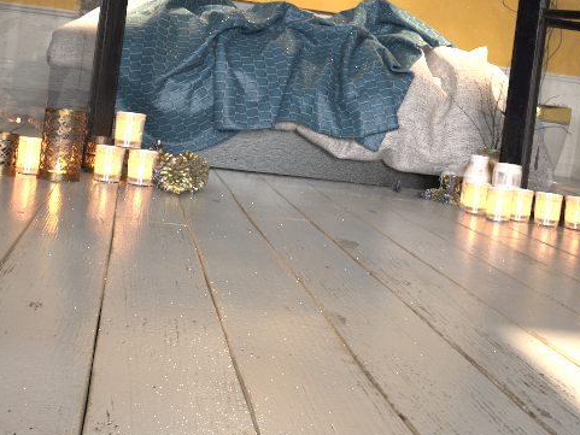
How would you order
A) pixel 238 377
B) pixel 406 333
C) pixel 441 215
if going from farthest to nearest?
1. pixel 441 215
2. pixel 406 333
3. pixel 238 377

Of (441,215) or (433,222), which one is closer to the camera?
(433,222)

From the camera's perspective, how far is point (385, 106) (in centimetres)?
372

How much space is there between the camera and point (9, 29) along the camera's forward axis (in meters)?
2.90

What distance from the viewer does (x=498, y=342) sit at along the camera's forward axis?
5.00ft

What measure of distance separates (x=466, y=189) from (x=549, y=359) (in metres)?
1.88

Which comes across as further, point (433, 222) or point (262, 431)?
point (433, 222)

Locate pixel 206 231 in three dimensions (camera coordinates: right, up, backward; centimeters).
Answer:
(-17, -3, -224)

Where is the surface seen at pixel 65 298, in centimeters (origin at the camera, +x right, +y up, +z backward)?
(-30, -11, -147)

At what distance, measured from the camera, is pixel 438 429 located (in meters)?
1.09

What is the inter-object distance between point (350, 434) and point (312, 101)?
2.76 metres

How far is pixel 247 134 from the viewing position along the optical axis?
384cm

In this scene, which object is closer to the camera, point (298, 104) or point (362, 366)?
point (362, 366)

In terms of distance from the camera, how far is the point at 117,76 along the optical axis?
325 cm

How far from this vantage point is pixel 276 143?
12.6 ft

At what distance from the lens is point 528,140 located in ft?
11.2

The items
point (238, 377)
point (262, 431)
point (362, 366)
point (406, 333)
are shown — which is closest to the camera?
point (262, 431)

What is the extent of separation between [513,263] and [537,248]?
338 mm

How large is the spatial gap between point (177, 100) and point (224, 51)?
238 millimetres

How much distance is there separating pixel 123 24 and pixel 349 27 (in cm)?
100

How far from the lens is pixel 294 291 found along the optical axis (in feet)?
5.57

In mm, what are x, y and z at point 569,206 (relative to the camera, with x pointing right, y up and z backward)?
(834, 33, -3187)

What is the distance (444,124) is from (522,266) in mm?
1568
